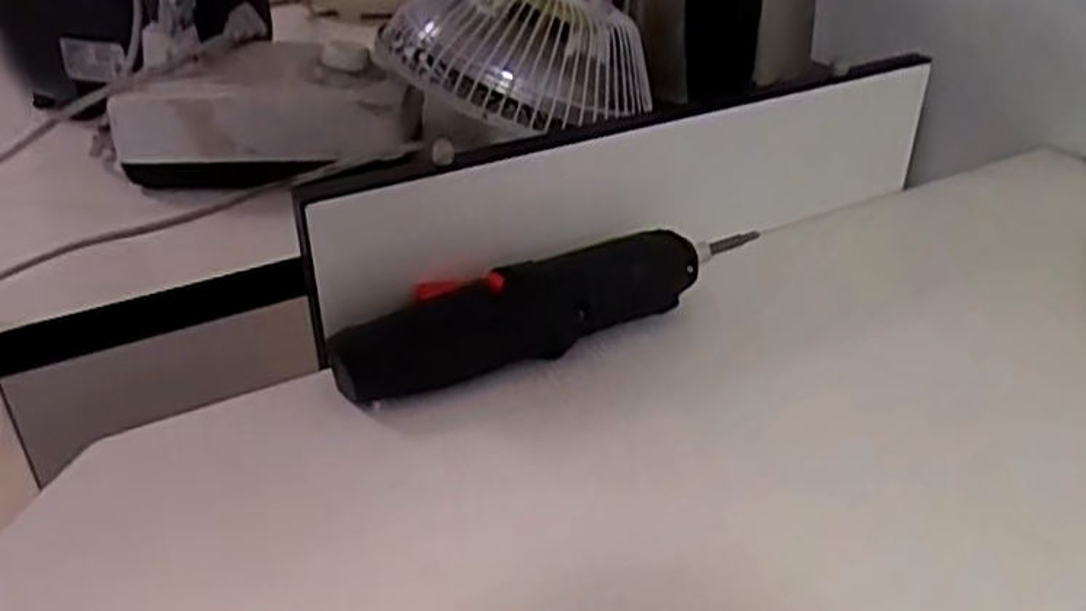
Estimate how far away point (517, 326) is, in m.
0.458
